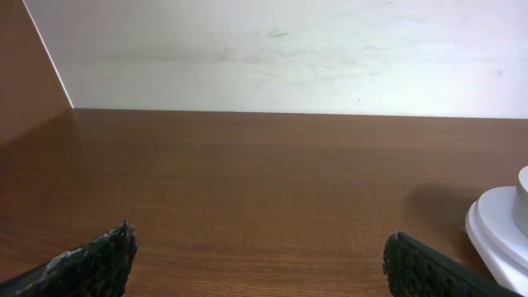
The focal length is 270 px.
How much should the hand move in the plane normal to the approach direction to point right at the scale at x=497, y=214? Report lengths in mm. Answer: Right 247 millimeters; down 113 millimeters
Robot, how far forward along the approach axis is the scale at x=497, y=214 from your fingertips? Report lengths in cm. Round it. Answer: 15 centimeters
